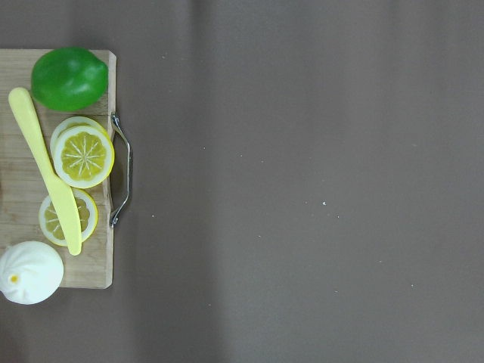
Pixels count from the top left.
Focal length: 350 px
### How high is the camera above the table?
about 36.1 centimeters

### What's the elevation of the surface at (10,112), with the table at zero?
about 1.6 centimeters

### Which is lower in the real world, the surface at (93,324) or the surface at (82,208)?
the surface at (93,324)

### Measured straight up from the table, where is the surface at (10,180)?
about 1.6 centimeters

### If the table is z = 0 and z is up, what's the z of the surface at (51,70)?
about 6.3 centimeters

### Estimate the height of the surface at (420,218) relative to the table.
about 0.0 centimeters

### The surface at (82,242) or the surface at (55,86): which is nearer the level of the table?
the surface at (82,242)

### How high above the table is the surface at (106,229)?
about 1.6 centimeters

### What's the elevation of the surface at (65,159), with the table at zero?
about 3.2 centimeters

